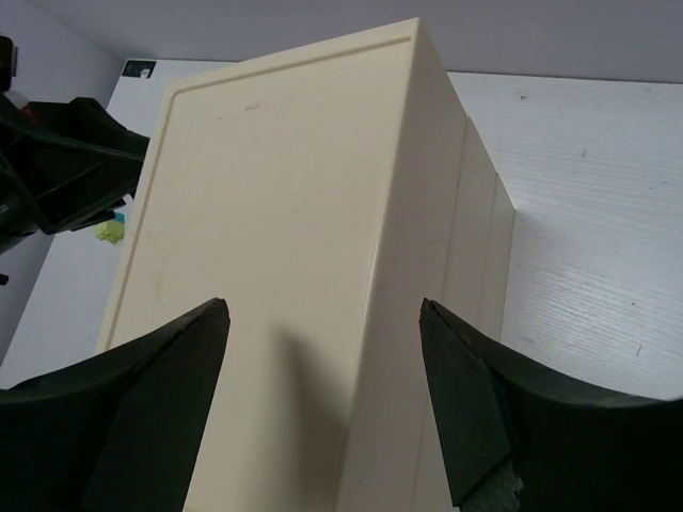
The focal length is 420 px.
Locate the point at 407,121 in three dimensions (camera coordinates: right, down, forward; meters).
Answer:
(0.026, -0.057, 0.168)

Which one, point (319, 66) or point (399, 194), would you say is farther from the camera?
point (319, 66)

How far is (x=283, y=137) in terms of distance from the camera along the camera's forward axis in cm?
19.8

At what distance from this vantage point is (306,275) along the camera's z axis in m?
0.17

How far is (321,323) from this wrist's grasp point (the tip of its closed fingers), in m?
0.01

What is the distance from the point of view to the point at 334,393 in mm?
153

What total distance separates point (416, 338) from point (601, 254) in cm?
22.3

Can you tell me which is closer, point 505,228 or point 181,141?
point 181,141

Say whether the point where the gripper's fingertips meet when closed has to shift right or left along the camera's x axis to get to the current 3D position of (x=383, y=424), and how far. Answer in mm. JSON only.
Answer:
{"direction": "right", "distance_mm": 23}

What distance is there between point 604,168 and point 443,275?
8.65 inches

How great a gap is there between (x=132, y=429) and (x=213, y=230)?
0.14 m

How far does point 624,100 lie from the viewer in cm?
34.1

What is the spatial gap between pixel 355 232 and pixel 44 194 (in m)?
0.24

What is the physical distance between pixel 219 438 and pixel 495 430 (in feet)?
0.44

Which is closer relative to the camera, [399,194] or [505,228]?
[399,194]

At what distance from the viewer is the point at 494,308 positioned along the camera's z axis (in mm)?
324

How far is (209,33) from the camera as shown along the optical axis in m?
0.57

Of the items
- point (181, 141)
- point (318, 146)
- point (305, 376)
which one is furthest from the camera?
point (181, 141)

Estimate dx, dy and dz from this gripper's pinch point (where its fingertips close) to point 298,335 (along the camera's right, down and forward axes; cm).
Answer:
(-1.1, 1.3, 1.8)

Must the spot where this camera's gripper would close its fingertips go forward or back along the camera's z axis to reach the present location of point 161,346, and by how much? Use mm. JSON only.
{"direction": "back", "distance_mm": 51}

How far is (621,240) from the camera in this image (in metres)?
0.32

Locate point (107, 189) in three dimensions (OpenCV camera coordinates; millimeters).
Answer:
(-162, -51, 286)

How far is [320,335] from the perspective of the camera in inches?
6.36

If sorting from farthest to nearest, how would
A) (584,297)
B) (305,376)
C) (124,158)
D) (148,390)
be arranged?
1. (584,297)
2. (124,158)
3. (305,376)
4. (148,390)

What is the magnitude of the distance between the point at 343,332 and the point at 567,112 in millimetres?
325

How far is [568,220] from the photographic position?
1.129ft

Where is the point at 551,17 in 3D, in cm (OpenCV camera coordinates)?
(16.0, -18.8, 31.7)
